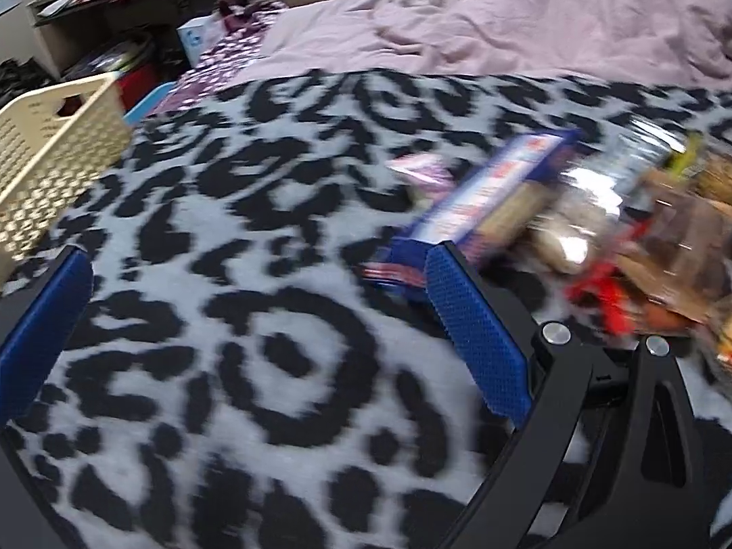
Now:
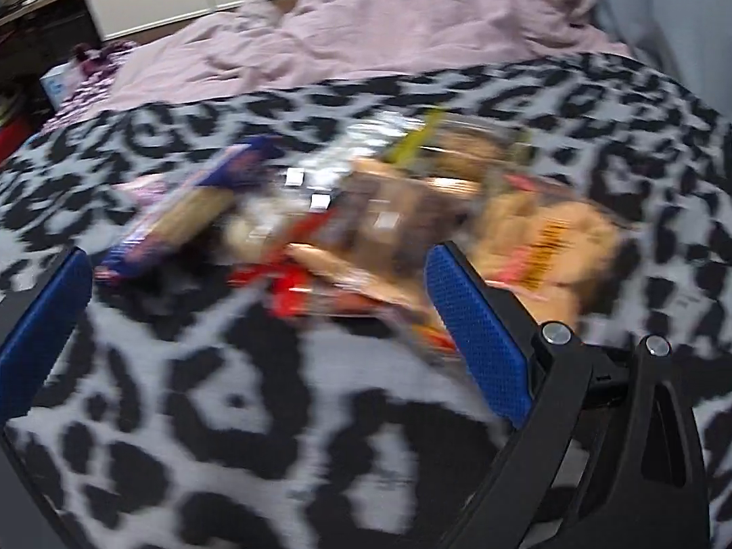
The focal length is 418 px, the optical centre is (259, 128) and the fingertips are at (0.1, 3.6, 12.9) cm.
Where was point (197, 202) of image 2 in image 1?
[523, 198]
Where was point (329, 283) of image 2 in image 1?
[643, 298]
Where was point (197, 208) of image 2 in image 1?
[522, 205]
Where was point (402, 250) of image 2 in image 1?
[705, 269]
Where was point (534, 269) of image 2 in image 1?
out of view
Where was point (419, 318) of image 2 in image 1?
[720, 338]
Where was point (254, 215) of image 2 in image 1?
[576, 219]
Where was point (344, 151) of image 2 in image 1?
[621, 158]
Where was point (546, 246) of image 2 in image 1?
out of view
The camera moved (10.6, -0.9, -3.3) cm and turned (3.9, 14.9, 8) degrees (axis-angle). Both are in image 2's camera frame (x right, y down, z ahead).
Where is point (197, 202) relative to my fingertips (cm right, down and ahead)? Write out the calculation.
Same point in image 1: (523, 198)
Lens distortion: too large to triangulate
Estimated depth ≈ 20.5 cm
Right of the camera = (x - centre x) × depth / focal length = (197 - 259) × 20.5 / 418 = -3.0 cm
Down from the camera = (y - centre y) × depth / focal length = (202 - 128) × 20.5 / 418 = 3.6 cm
Offset = (right, down, depth) - fingertips = (-3.0, 3.6, 20.5) - (0.1, 3.6, 12.9) = (-3.1, 0.0, 7.6) cm
Would the fingertips close on that exact spot? no
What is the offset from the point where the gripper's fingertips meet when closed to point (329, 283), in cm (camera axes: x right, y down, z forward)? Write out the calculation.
Same point in image 1: (643, 298)
Lens distortion: too large to triangulate
Estimated depth ≈ 17.2 cm
Right of the camera ≈ 3.1 cm
Down from the camera ≈ 6.8 cm
Offset = (right, down, depth) - fingertips = (3.1, 6.8, 17.2) - (0.1, 3.6, 12.9) = (3.0, 3.2, 4.3) cm
Would the fingertips close on that exact spot? no
